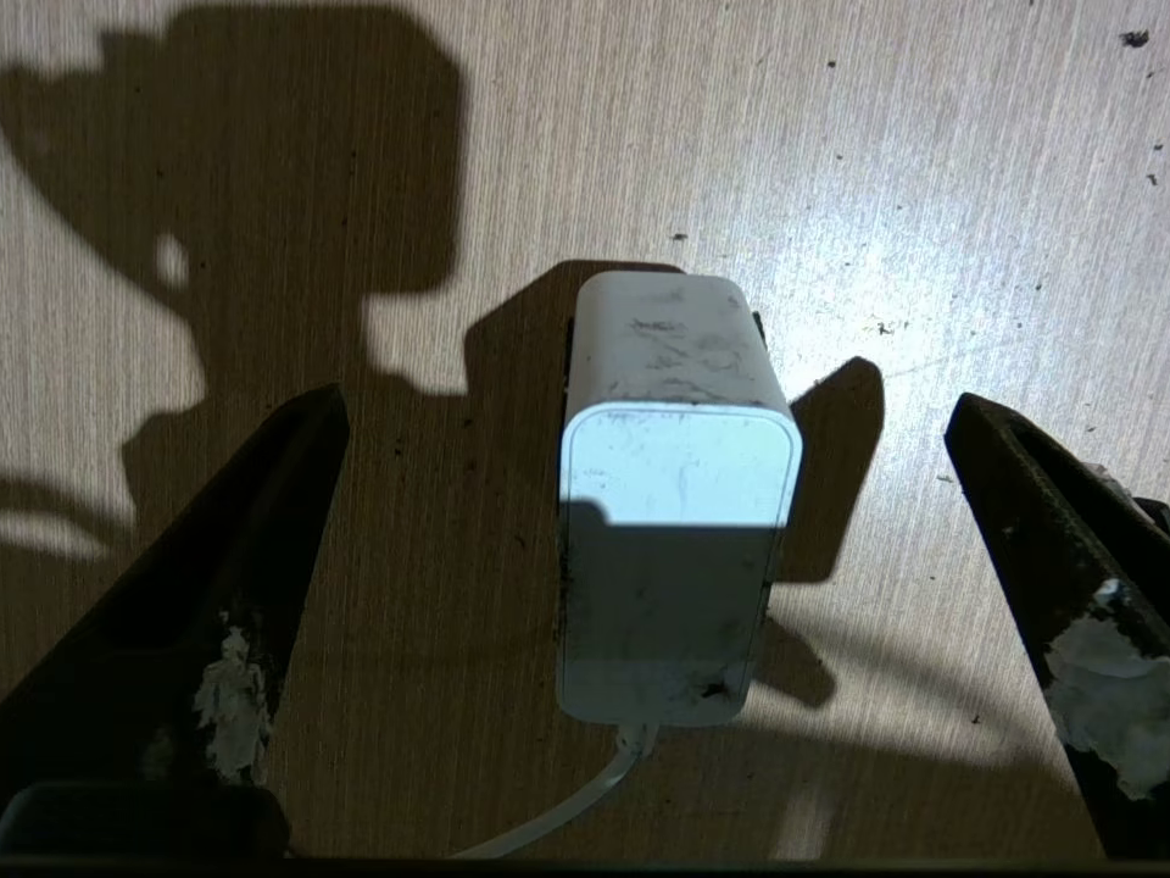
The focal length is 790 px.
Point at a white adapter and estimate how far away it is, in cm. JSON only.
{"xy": [681, 446], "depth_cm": 9.1}
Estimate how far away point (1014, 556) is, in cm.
10.3
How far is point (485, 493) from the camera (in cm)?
15.3
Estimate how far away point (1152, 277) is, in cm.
14.1
